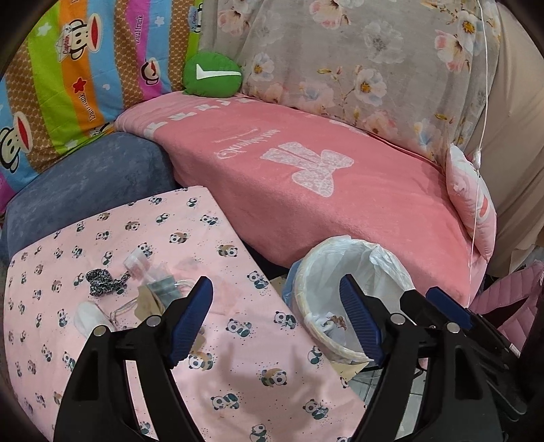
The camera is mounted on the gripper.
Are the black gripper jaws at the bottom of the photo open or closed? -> They are open.
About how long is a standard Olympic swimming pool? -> A standard Olympic swimming pool is about 50 metres long.
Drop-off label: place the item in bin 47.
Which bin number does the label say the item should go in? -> The label says the item should go in bin 47.
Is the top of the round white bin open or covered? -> It is open.
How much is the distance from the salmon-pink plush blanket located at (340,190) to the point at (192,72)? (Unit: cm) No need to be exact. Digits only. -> 103
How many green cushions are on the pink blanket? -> One.
